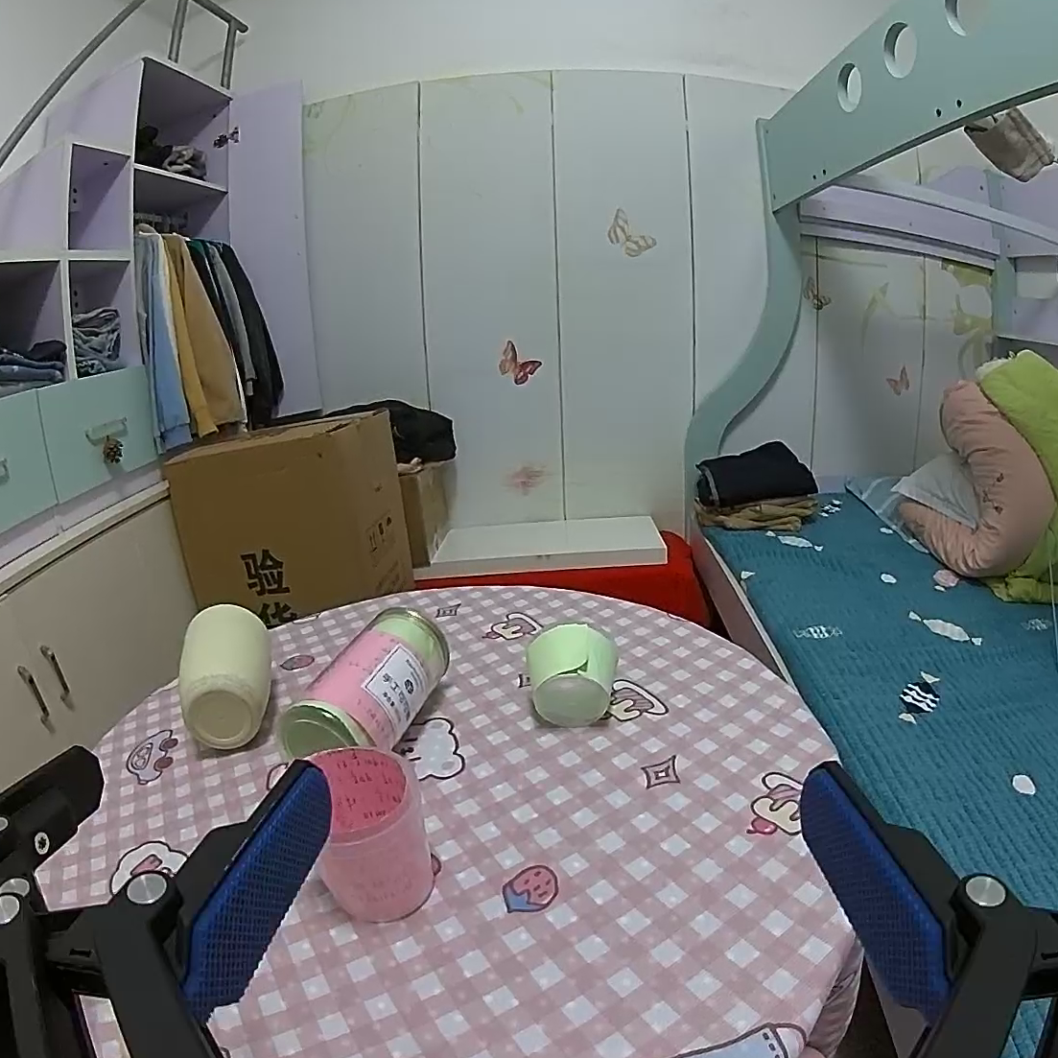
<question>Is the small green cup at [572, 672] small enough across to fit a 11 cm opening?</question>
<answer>yep</answer>
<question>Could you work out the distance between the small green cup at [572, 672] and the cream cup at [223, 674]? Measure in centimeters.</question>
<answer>23.9 cm</answer>
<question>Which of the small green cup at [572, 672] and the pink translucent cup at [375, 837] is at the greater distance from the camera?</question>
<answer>the small green cup</answer>
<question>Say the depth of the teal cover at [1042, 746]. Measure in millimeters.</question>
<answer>654 mm</answer>
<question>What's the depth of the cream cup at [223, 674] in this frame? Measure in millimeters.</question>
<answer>360 mm</answer>
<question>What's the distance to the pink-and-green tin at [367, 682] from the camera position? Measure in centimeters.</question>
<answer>34.5 cm</answer>
